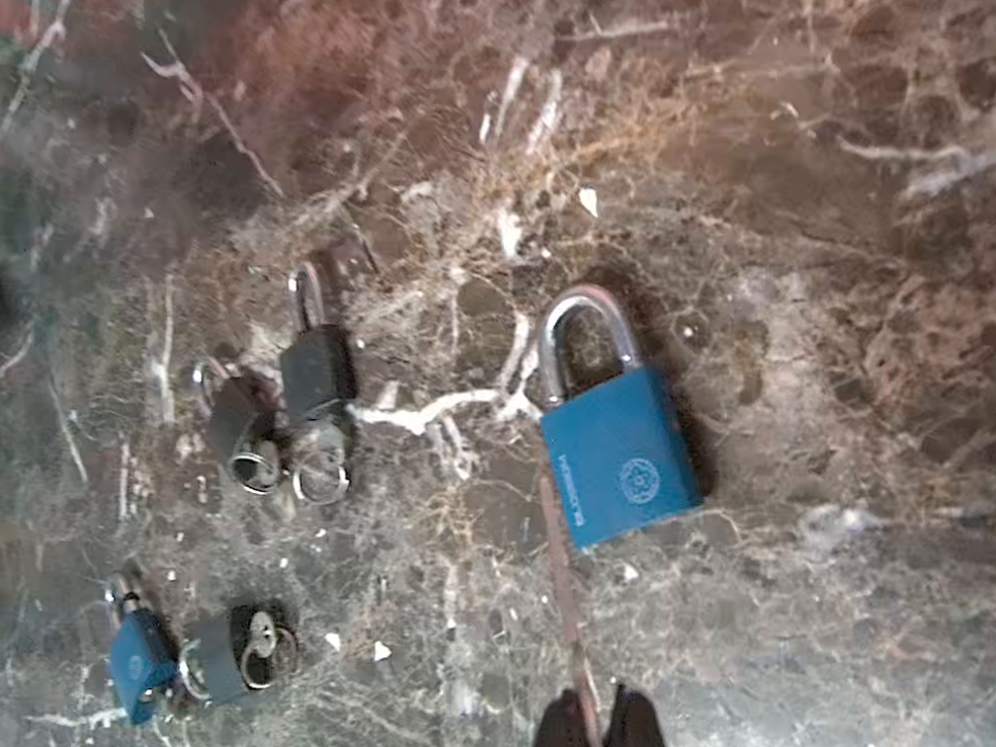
Input: A point further along the ray from the small dark padlock at (317, 365) past the small blue padlock at (620, 463) lies on which side of the small blue padlock at (620, 463), right or left?
Output: Right
Input: To crop this photo so the small blue padlock at (620, 463) stays in but the small dark padlock at (317, 365) is cut off, which side should I trim from, left or right?
Output: Left
Input: If both were the same real size, which would look bigger in the photo: the small dark padlock at (317, 365) or the small blue padlock at (620, 463)?
Output: The small blue padlock
